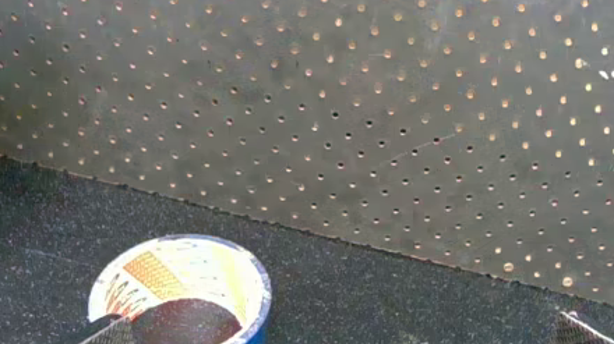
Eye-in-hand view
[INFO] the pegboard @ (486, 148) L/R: right
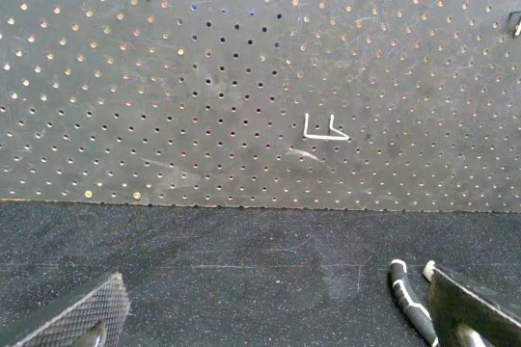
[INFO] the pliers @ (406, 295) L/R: right
